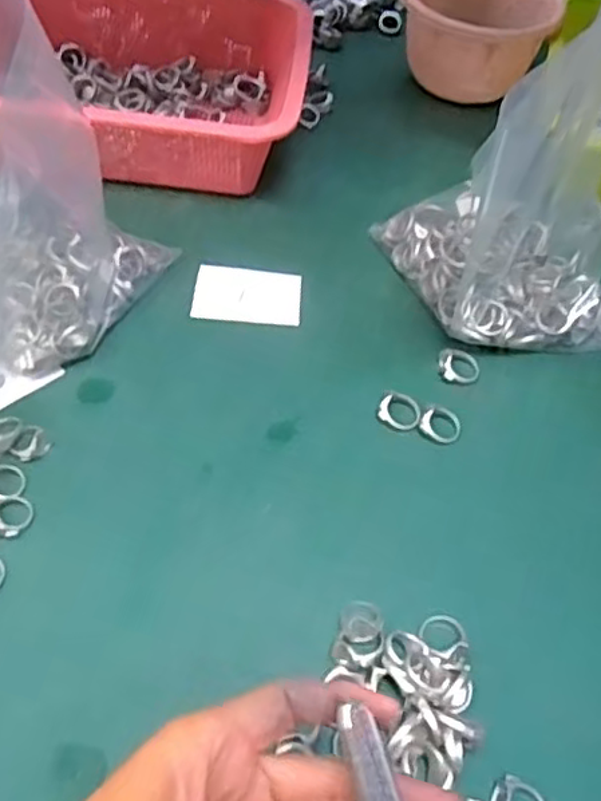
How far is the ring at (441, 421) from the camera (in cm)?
48.5
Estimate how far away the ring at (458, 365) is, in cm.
51.9
